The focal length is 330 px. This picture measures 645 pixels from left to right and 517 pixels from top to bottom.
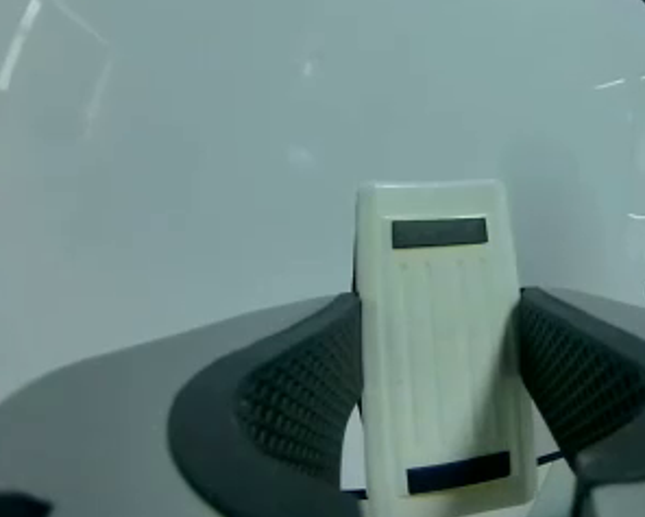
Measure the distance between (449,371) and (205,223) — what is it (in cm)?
26.5

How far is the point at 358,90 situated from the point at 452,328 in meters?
0.269

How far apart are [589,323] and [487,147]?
32.7 cm

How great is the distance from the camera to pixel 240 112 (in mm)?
291

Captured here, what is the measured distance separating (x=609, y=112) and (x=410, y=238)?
1.648ft

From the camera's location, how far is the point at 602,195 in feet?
1.213

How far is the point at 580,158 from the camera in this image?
1.144 ft

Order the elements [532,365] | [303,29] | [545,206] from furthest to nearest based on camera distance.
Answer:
[545,206]
[303,29]
[532,365]

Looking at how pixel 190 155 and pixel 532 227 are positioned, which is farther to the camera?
pixel 532 227

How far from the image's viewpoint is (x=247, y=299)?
337 millimetres

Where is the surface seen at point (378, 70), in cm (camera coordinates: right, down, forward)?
(4.8, -18.5, 29.2)

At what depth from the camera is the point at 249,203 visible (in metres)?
0.313

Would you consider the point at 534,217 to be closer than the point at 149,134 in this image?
No

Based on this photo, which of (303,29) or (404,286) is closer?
(404,286)

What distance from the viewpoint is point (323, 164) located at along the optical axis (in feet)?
1.022

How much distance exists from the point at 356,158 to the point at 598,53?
1.388 feet

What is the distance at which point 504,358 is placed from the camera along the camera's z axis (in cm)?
9.7

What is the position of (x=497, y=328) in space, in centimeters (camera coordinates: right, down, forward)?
(5.3, 2.5, 9.8)

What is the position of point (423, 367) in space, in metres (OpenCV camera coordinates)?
(0.029, 0.034, 0.101)

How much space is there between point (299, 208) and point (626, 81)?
0.552 meters

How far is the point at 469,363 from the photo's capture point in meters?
0.099

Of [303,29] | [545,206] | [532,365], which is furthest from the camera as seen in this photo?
[545,206]

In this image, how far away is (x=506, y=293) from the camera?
0.096m
